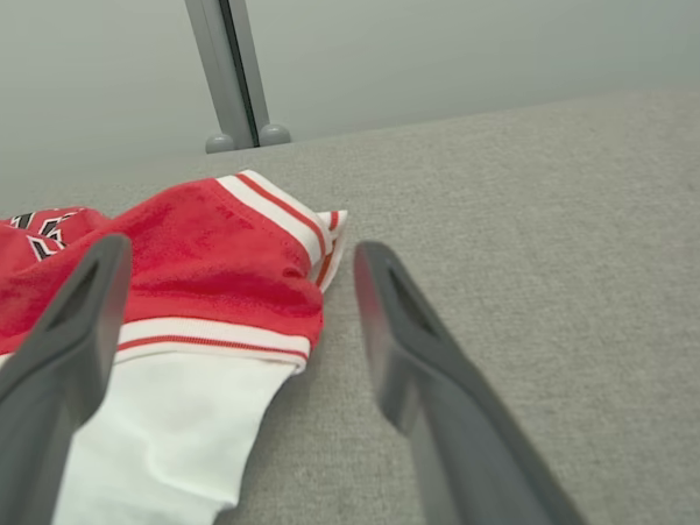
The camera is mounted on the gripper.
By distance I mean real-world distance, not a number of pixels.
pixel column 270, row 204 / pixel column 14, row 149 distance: 25 inches
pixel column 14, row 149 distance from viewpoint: 27 inches
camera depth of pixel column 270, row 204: 9 inches
